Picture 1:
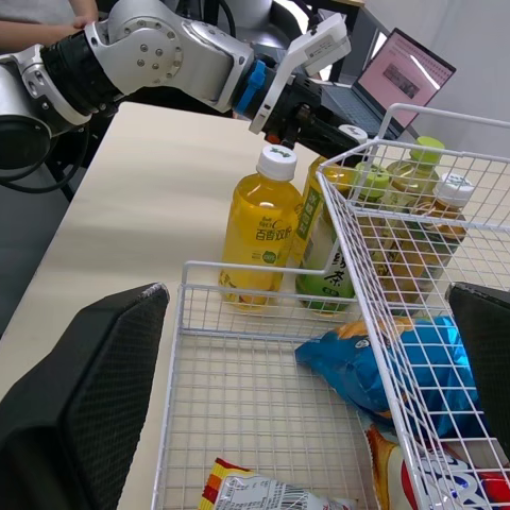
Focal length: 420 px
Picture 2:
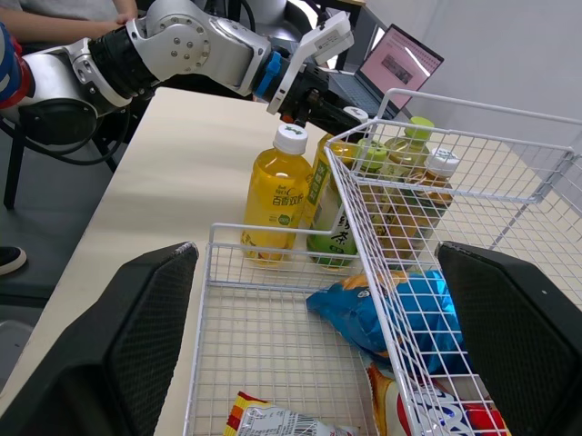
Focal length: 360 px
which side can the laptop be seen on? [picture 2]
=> Right
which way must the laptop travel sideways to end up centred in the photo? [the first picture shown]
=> Left
